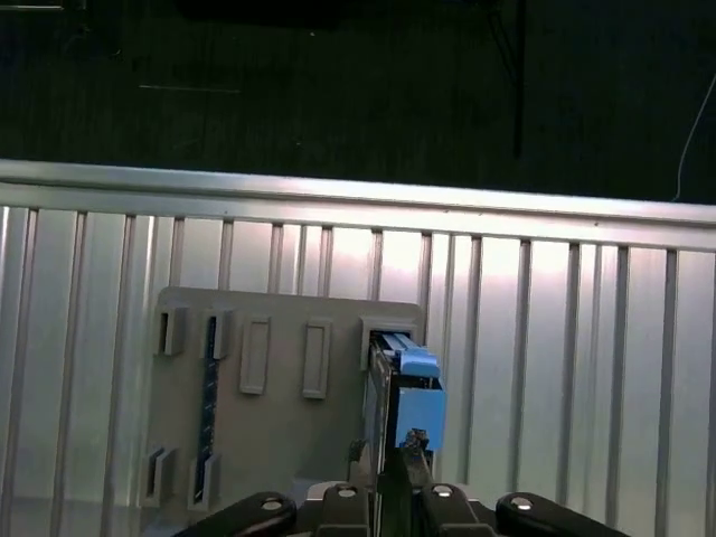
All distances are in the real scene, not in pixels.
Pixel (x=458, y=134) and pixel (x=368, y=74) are 28.2 cm apart.
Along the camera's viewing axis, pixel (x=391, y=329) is 31.5 cm out.
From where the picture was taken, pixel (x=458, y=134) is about 115.0 cm away.
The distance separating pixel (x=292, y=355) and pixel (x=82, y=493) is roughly 20.0 cm.
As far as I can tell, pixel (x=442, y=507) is 10.5 cm from the camera.
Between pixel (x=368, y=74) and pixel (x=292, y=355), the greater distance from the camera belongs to pixel (x=368, y=74).
